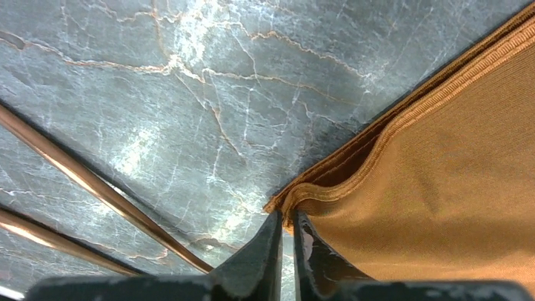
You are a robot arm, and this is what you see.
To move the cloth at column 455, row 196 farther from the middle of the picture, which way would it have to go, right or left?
Right
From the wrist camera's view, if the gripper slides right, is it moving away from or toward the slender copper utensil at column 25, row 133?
Away from
